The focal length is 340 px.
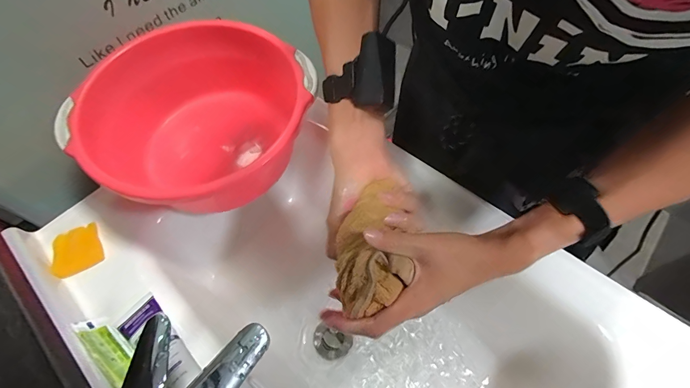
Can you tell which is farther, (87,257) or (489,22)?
(87,257)

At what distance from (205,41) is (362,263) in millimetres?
462

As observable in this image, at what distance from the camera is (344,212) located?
35.3 cm

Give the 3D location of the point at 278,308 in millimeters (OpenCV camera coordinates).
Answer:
(-111, 191, 565)

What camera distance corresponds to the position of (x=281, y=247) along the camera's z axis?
0.627m

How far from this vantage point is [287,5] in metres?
0.669

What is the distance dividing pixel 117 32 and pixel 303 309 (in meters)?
0.508

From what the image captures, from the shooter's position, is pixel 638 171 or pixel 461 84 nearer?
pixel 638 171

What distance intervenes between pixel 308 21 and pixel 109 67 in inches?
15.41

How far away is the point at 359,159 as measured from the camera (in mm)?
357

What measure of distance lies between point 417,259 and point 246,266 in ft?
1.247

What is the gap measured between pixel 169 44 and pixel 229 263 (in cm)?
36.4

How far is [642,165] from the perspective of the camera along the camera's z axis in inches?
11.19

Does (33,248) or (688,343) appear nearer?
(688,343)

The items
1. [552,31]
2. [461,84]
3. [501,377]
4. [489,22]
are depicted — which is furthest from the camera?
[501,377]

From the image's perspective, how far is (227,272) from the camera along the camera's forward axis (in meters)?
0.574

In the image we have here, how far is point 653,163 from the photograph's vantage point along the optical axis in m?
0.280

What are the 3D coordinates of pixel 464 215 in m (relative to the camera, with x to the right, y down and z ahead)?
(0.167, 0.030, 0.474)

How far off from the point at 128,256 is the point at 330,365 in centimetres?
33.7

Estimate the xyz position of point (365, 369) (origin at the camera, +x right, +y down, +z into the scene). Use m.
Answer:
(0.031, 0.263, 0.509)

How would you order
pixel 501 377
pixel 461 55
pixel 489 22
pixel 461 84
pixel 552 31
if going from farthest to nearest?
pixel 501 377, pixel 461 84, pixel 461 55, pixel 489 22, pixel 552 31

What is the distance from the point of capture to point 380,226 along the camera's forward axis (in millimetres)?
337

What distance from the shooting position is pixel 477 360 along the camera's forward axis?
1.571ft
